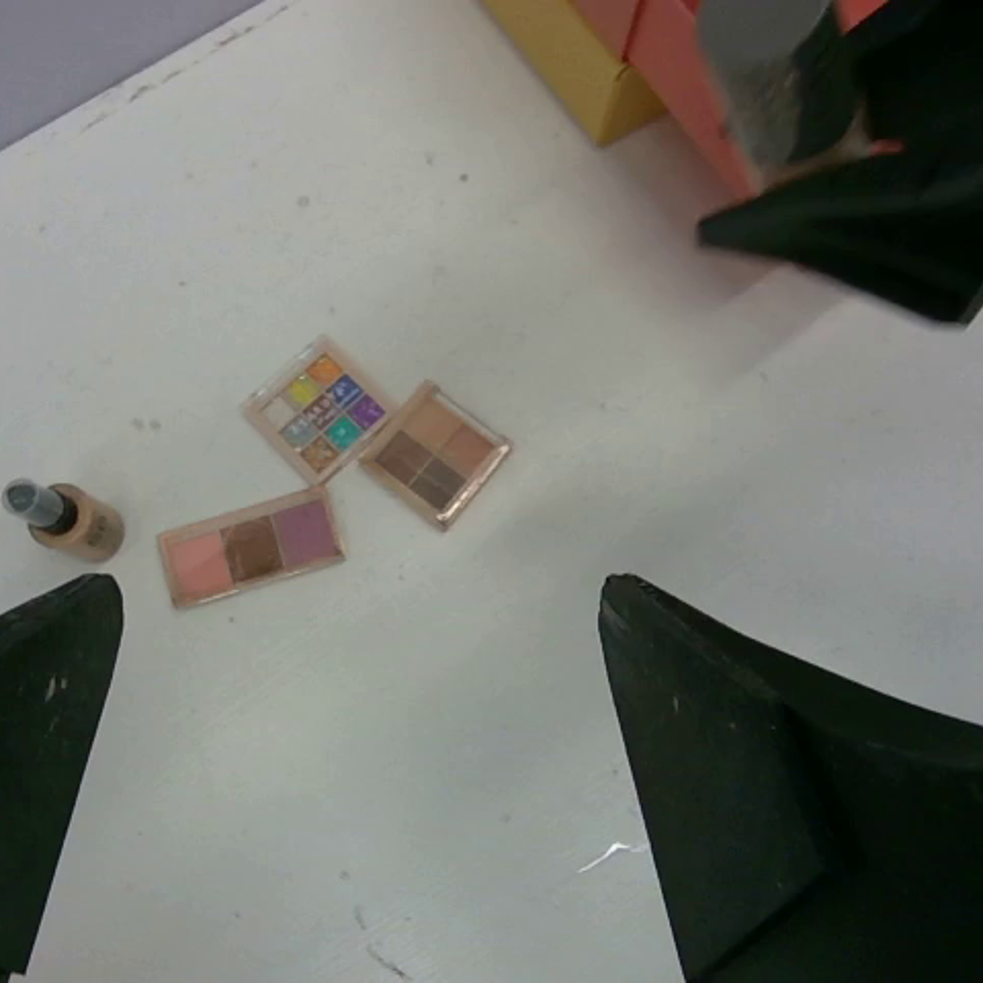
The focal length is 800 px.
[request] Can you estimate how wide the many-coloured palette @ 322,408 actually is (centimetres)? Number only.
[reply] 7.1
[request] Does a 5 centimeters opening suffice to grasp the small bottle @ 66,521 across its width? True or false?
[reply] True.
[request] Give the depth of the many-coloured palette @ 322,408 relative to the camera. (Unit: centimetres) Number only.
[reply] 48.9
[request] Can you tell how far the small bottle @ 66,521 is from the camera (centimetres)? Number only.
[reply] 42.5
